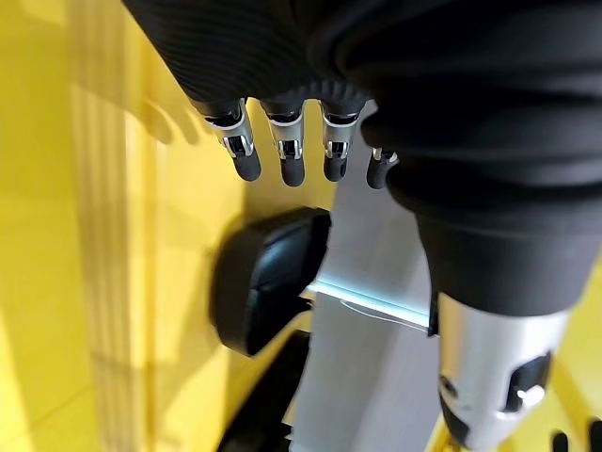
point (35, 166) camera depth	385 millimetres
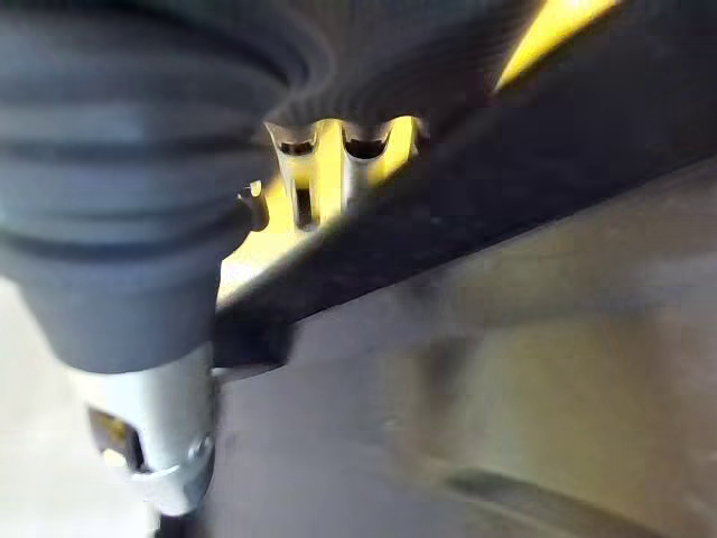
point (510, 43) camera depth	74 millimetres
